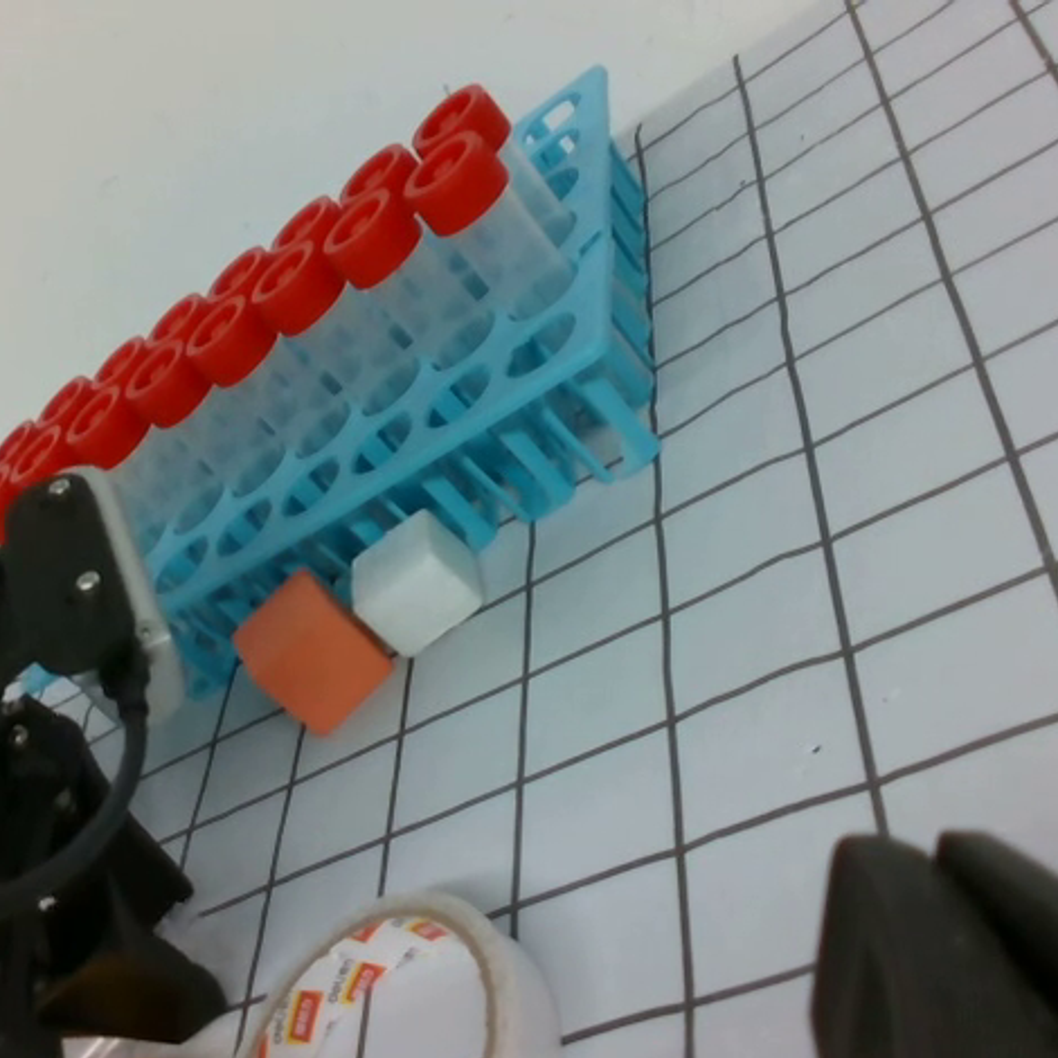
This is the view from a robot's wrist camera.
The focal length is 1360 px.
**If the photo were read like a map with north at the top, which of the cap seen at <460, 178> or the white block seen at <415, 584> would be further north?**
the cap

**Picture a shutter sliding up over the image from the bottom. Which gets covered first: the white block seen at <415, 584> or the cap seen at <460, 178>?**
the white block

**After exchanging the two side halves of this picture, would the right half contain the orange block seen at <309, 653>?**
yes

